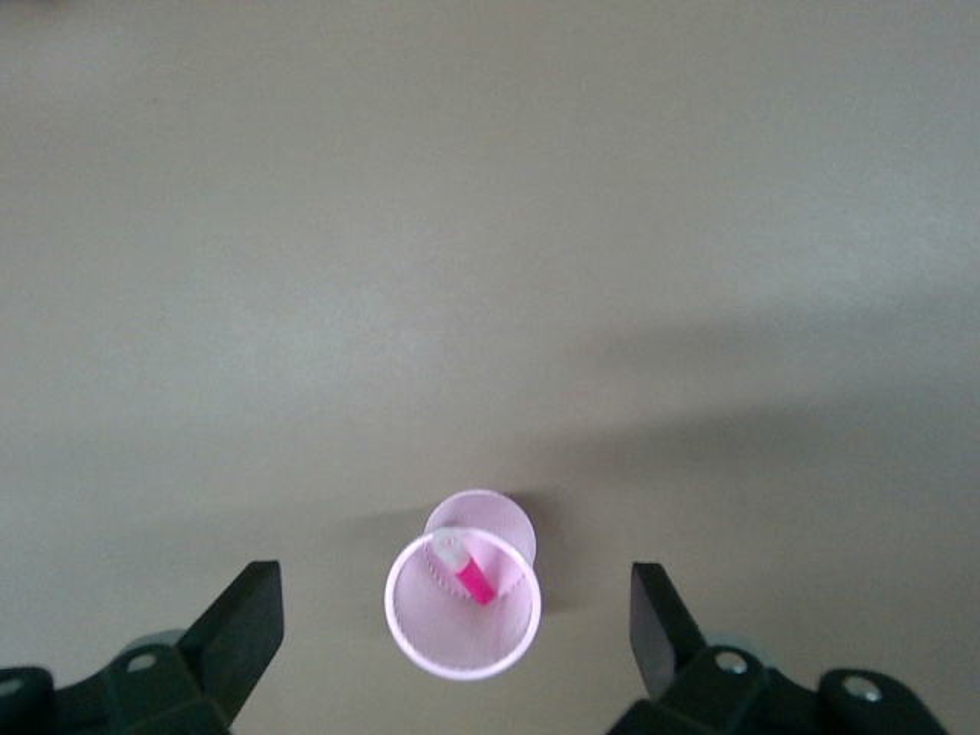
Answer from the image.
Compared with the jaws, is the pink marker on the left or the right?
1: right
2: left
2: left
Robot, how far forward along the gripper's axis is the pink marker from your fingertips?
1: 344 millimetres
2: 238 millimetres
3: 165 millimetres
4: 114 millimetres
3: 165 millimetres
